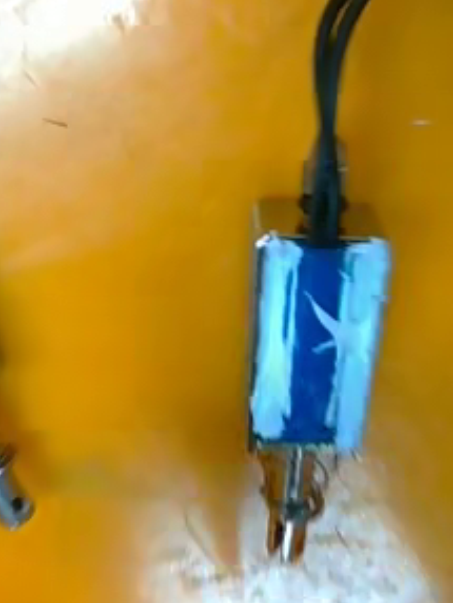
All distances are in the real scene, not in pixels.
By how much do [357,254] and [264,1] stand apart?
0.103 ft

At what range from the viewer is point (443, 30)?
101 mm

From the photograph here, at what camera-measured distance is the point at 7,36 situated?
104 mm

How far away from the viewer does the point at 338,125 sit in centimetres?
10.6

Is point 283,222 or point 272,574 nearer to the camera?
point 283,222

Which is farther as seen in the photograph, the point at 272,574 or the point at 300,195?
the point at 272,574

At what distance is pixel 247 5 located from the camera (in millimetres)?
101

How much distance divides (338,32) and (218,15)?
0.047ft

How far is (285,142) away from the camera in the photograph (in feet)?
0.35

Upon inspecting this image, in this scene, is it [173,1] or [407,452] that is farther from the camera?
[407,452]

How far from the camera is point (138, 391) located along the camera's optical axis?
121 millimetres

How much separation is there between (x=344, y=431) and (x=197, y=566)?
0.04m

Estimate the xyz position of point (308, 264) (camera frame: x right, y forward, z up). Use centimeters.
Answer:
(0.9, 9.7, 0.4)

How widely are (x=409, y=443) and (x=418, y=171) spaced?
0.131 ft

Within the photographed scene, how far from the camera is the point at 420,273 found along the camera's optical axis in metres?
0.11

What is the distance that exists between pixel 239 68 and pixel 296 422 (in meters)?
0.04

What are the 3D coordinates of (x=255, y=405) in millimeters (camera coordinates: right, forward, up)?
(4, 104, -13)

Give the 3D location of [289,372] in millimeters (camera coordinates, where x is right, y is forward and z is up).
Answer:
(8, 102, -9)

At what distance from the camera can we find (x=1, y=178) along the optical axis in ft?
0.36

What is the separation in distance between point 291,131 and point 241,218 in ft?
0.04

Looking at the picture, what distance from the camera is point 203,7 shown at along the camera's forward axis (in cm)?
10.2
